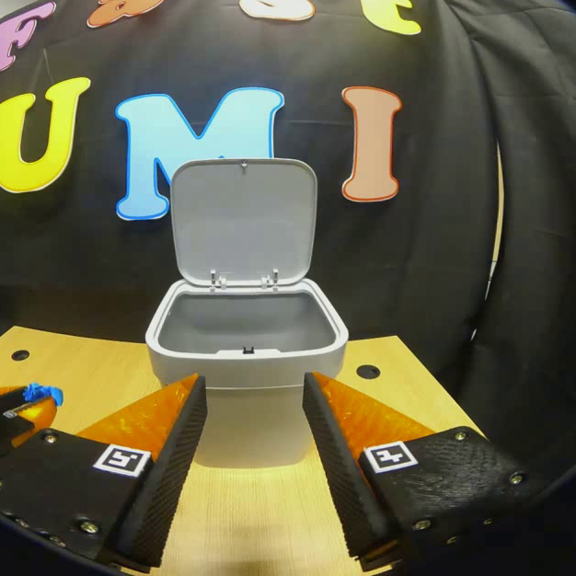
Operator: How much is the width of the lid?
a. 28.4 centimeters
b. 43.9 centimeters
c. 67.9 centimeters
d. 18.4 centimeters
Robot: d. 18.4 centimeters
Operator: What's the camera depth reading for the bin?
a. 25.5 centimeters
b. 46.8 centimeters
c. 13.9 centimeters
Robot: a. 25.5 centimeters
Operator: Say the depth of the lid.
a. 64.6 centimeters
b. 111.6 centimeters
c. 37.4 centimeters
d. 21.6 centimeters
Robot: c. 37.4 centimeters
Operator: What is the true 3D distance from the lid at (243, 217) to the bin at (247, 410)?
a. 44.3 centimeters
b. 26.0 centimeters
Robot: b. 26.0 centimeters
